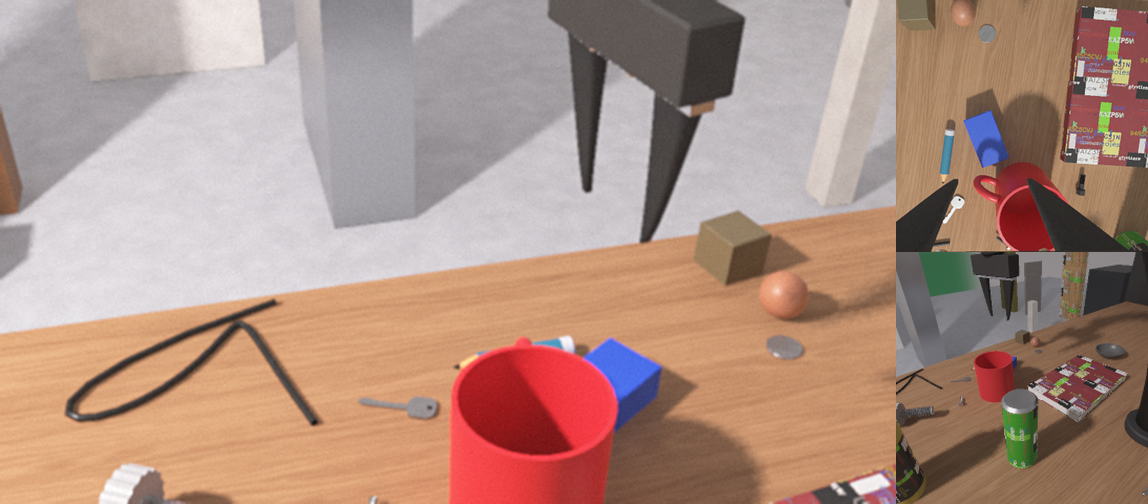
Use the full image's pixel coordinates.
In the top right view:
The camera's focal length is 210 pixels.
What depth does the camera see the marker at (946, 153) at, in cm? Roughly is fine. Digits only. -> 29
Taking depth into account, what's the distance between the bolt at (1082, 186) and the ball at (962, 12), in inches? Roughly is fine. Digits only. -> 12
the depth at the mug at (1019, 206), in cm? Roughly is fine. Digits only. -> 33
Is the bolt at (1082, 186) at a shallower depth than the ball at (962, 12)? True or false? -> False.
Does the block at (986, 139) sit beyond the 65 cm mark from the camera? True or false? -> False.
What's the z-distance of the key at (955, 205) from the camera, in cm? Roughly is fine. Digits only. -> 32
